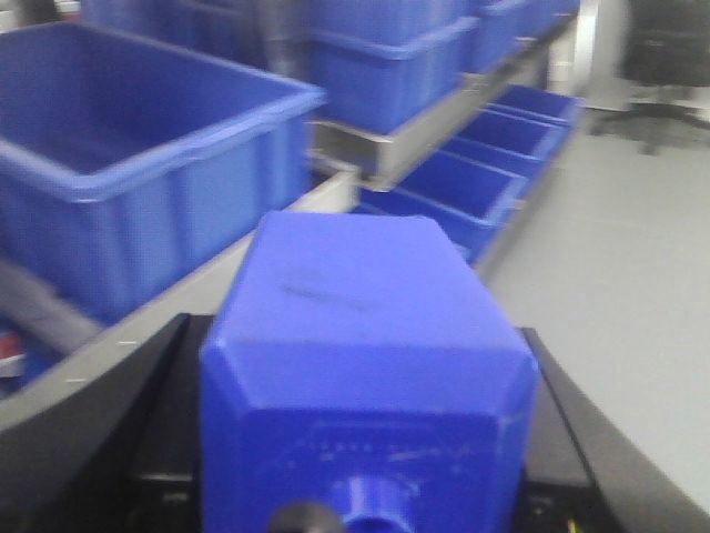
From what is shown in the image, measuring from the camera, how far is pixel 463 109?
1.25 metres

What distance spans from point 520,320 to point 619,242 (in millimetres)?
674

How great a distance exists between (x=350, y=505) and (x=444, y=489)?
1.3 centimetres

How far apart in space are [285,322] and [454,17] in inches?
42.86

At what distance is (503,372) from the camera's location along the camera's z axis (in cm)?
7.5

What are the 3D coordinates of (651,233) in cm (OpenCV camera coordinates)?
(120.6, -2.8, 214.2)

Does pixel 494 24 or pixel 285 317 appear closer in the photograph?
pixel 285 317

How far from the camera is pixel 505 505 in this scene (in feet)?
0.25

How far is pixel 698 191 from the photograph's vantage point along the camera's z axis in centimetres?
243.6

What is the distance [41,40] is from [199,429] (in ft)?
3.09

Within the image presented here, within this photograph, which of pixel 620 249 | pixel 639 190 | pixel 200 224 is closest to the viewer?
pixel 200 224

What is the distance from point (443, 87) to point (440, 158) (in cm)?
69.9

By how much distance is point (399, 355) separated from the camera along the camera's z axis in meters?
0.08

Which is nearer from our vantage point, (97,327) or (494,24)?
(97,327)

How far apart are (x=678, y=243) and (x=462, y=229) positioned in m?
1.08

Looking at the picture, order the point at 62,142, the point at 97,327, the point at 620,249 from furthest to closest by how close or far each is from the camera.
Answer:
the point at 620,249 > the point at 62,142 > the point at 97,327

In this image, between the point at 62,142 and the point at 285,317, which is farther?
the point at 62,142

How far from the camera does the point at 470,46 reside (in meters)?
1.25

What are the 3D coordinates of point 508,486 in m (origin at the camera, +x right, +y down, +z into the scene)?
(0.023, 0.033, 0.074)

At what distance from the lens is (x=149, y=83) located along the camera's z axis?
832mm

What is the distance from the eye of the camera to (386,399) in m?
0.07

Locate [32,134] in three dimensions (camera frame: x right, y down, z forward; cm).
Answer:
(-50.3, -17.2, 89.8)

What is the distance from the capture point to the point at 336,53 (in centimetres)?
92.9
